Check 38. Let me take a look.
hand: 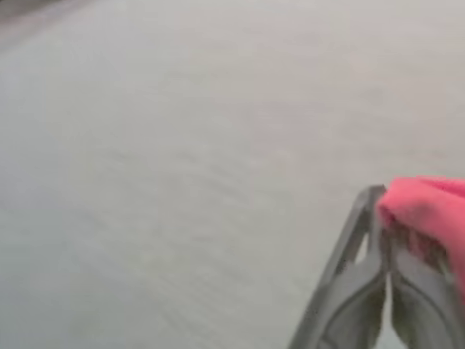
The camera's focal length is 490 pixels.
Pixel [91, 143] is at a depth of 12.6 inches.
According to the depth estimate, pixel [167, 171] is 10.6 inches from the camera.
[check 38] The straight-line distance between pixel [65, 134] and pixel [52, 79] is 3.8 inches.
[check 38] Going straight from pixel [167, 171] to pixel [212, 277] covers 3.1 inches.
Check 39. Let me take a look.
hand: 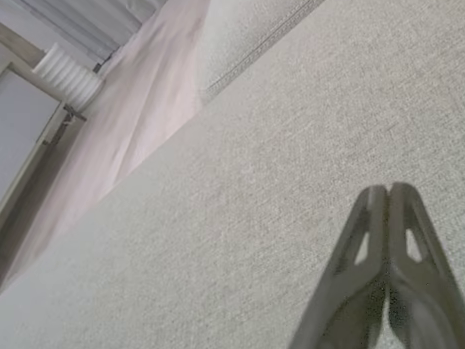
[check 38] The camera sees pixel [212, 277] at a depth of 8.1 inches.
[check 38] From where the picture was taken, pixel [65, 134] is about 13.5 inches away.
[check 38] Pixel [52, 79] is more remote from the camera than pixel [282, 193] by 7.9 inches.
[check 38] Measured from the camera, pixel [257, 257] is 8.0 inches away.
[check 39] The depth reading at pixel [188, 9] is 118.6 inches.
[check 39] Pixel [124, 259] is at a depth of 12.8 inches.
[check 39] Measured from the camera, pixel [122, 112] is 105.3 inches away.
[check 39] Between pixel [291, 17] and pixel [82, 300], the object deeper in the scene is pixel [291, 17].
